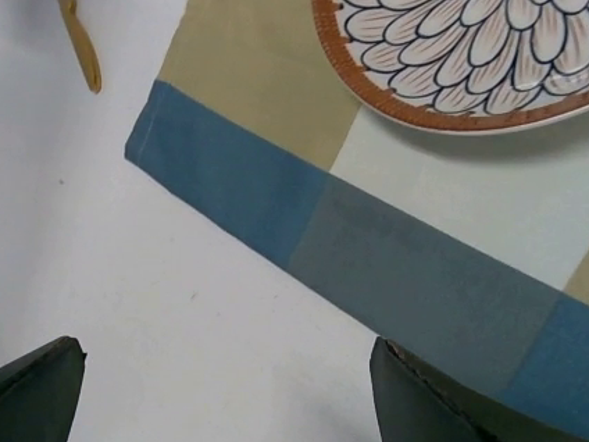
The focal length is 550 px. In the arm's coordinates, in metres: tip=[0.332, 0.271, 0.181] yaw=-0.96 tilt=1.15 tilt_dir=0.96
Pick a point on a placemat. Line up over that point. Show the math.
Placemat: at (524, 259)
Spot straight below the gripper: (430, 359)
Error right in the picture ≈ 0.047 m
Error up in the picture ≈ 0.045 m
Picture right, in the arm's axes = (cos(yaw), sin(yaw)) = (cos(-0.96), sin(-0.96)) = (0.574, -0.819)
Picture up, in the arm's axes = (-sin(yaw), cos(yaw)) = (0.819, 0.574)
Move = error right · picture right + error up · picture up = 0.047 · (0.574, -0.819) + 0.045 · (0.819, 0.574) = (0.064, -0.013) m
New position = tip + move = (0.332, 0.271) + (0.064, -0.013) = (0.396, 0.258) m
Distance to move = √(0.064² + (-0.013)²) = 0.065 m
Already lined up (within 0.02 m)? 0.065 ≥ 0.02, so no
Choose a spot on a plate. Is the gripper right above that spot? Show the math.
Plate: at (463, 41)
Spot straight below the gripper: (430, 359)
Error right in the picture ≈ 0.028 m
Error up in the picture ≈ 0.157 m
Picture right, in the arm's axes = (cos(yaw), sin(yaw)) = (cos(-0.96), sin(-0.96)) = (0.574, -0.819)
Picture up, in the arm's axes = (-sin(yaw), cos(yaw)) = (0.819, 0.574)
Move = error right · picture right + error up · picture up = 0.028 · (0.574, -0.819) + 0.157 · (0.819, 0.574) = (0.145, 0.067) m
New position = tip + move = (0.332, 0.271) + (0.145, 0.067) = (0.477, 0.338) m
Distance to move = √(0.145² + 0.067²) = 0.160 m
Lined up (within 0.02 m)? 0.160 ≥ 0.02, so no
